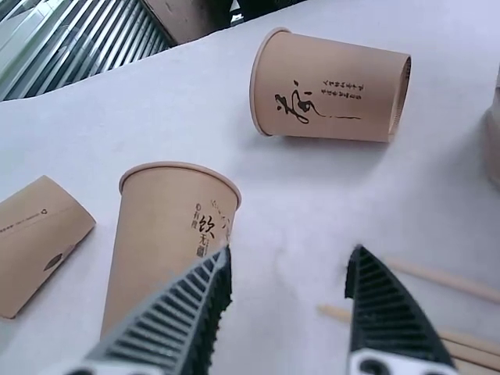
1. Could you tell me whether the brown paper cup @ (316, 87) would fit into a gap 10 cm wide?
Yep.
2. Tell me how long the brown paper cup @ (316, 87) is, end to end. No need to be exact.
10 cm.
